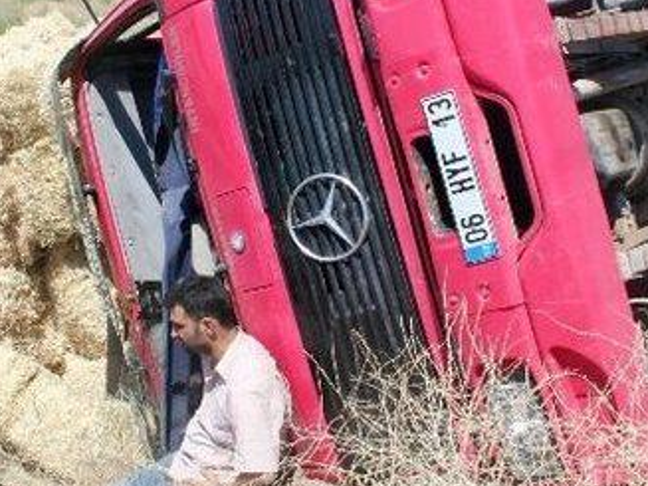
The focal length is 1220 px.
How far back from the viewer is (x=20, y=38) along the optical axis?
665 centimetres

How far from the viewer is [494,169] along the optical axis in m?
3.72

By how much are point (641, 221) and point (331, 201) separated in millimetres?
1417

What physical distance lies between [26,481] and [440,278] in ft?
8.62

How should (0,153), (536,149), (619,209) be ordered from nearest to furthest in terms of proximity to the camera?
(536,149), (619,209), (0,153)

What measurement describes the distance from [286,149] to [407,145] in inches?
17.9

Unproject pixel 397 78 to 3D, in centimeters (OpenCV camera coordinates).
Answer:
(23, -52, 384)

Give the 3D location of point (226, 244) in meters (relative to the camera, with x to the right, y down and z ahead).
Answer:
(-0.34, 0.01, 4.27)

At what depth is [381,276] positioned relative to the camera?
393 cm

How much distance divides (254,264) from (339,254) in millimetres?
343

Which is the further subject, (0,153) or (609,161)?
(0,153)

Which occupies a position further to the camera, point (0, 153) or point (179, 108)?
point (0, 153)

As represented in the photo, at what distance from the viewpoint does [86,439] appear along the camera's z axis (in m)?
5.95

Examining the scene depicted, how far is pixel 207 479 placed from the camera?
391 cm

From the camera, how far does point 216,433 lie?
13.5 feet

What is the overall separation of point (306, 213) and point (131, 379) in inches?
78.0

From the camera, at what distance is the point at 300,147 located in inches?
160

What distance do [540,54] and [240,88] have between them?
1.06 meters

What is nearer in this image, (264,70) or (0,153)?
(264,70)

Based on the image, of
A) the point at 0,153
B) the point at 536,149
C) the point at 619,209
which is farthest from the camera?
the point at 0,153

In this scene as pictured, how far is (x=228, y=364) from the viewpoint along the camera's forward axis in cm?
401

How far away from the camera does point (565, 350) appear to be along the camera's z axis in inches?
145

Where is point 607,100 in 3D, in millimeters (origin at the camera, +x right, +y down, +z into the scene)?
(1056, -532, 4533)
